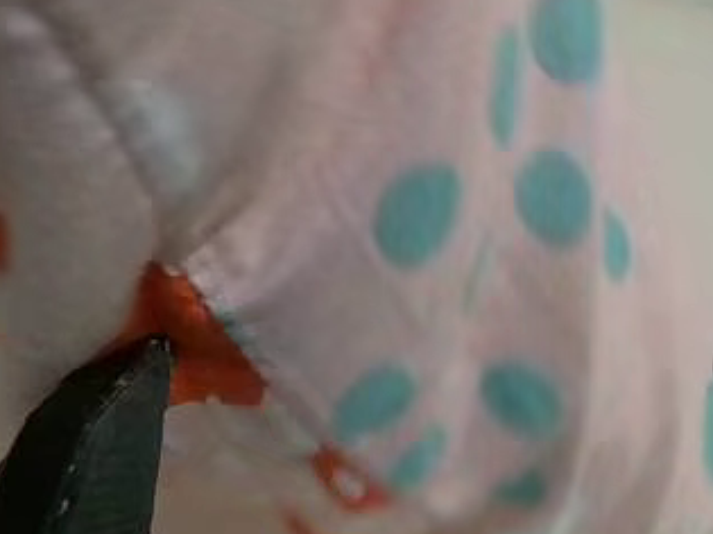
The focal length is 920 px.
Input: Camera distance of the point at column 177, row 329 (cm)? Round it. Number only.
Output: 10
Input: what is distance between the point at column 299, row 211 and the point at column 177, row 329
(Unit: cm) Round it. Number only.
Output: 2
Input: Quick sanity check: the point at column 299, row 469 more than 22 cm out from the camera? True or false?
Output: false
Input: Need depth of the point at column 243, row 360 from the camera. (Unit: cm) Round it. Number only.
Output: 10
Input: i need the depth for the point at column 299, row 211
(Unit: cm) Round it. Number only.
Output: 10
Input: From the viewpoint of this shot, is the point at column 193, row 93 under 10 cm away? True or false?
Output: true
